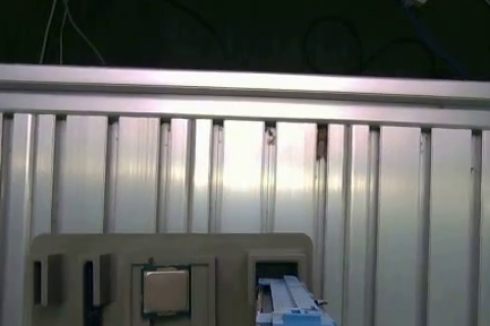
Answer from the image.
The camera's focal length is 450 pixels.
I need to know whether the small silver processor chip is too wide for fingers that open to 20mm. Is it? Yes.
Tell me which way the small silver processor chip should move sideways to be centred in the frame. Right.
